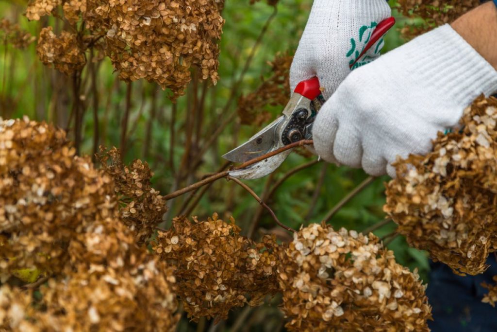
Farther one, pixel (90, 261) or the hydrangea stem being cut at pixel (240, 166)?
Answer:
The hydrangea stem being cut at pixel (240, 166)
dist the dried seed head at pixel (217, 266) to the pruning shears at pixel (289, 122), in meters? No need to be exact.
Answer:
~0.16 m
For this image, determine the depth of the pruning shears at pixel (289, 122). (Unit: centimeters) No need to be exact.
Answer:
~74 cm
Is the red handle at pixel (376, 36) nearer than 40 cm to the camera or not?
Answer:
Nope
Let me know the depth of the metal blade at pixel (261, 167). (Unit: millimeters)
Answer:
~724 mm
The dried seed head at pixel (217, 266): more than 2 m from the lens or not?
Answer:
Nope
